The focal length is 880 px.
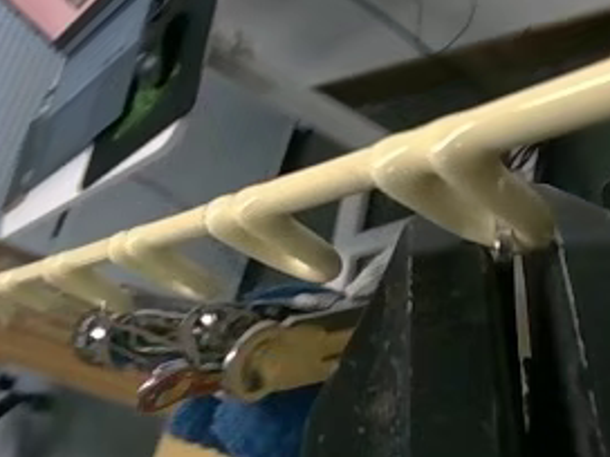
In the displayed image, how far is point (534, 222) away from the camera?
8.1 cm

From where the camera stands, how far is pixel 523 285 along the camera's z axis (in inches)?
3.18

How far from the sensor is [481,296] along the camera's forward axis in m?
0.073

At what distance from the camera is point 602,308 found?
7.0 centimetres

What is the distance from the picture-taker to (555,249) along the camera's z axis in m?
0.078

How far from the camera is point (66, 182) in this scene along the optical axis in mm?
1237

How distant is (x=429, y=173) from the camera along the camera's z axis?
0.262 ft

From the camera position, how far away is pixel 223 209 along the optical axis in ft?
0.332

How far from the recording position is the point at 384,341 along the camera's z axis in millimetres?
72
